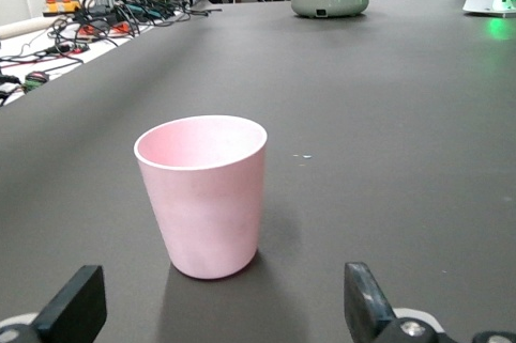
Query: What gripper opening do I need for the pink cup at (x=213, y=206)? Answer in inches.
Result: about 2.5 inches
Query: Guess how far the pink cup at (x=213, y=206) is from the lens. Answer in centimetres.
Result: about 22.3 centimetres
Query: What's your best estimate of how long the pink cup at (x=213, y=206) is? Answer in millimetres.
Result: about 103 millimetres
